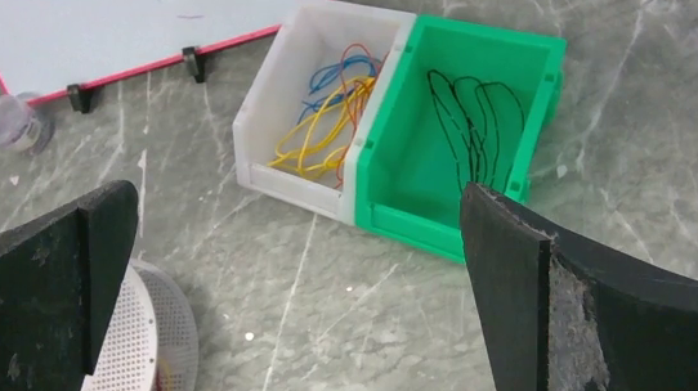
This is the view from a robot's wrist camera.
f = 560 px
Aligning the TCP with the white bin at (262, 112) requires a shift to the left.
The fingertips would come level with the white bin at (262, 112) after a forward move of 25 cm.
